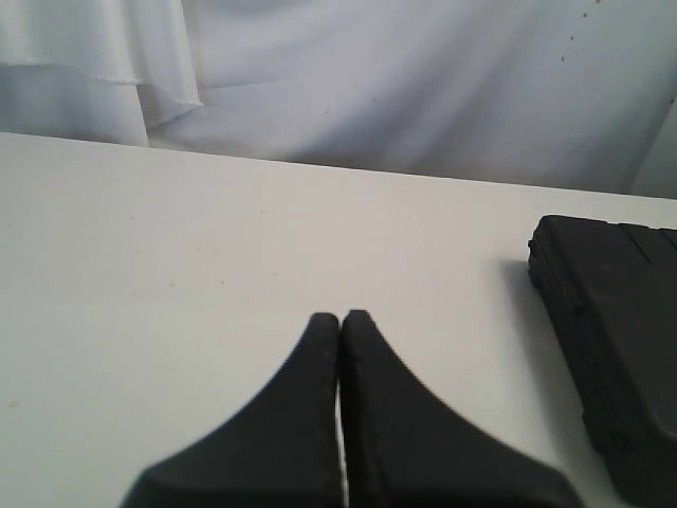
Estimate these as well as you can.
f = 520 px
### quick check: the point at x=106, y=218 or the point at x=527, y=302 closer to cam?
The nearer one is the point at x=527, y=302.

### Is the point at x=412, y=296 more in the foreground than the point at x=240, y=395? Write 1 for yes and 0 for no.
0

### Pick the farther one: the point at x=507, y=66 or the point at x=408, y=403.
Farther: the point at x=507, y=66

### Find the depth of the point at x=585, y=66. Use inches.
31.2 in from the camera.

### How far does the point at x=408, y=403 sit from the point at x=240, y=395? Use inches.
Roughly 11.8 in.

